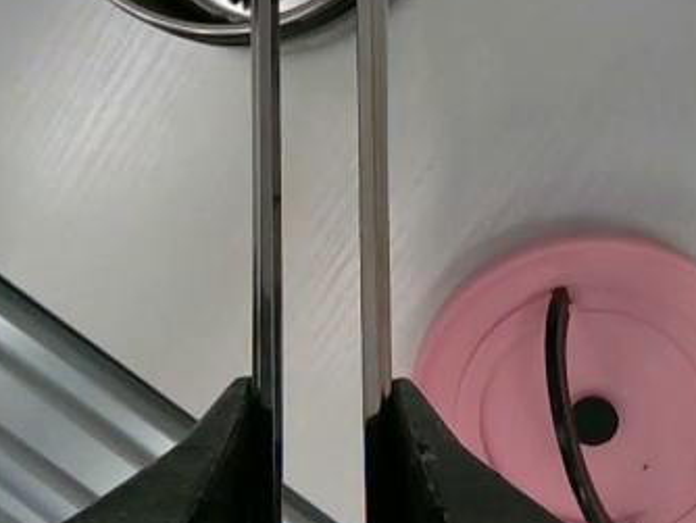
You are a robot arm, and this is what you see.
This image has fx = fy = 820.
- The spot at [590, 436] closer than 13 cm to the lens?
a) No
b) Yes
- a
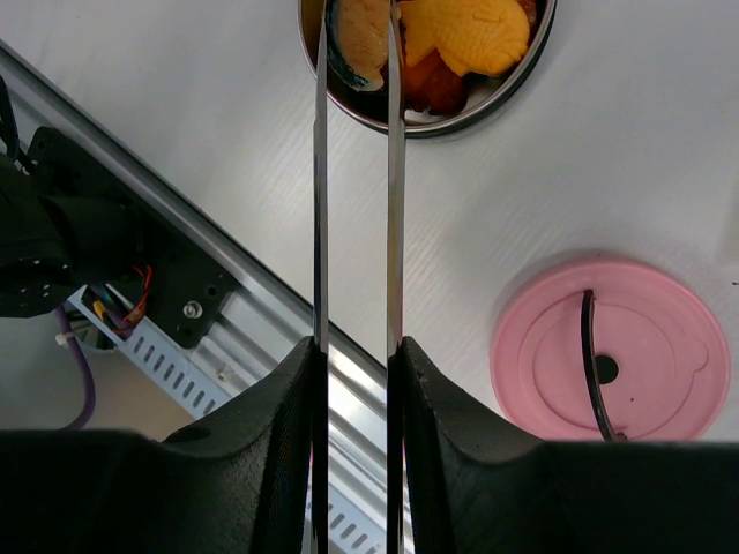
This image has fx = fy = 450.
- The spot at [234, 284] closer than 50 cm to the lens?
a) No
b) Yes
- b
